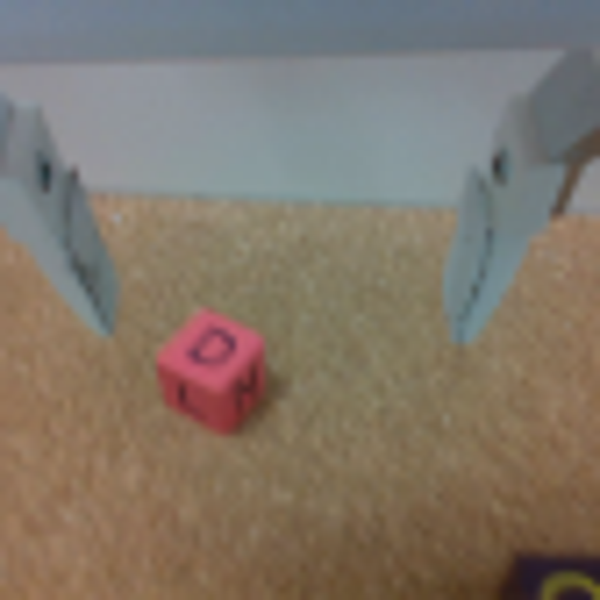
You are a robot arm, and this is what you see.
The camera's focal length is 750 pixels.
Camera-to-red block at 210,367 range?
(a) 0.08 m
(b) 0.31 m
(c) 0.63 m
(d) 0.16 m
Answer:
b
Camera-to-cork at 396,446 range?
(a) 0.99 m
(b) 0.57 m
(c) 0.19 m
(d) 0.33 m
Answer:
d
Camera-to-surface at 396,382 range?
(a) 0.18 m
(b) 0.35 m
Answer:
b
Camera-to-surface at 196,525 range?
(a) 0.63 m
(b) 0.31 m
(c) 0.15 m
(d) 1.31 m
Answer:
b
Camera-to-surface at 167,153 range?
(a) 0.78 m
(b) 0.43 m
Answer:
b
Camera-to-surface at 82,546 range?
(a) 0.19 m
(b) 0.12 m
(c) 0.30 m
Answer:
c
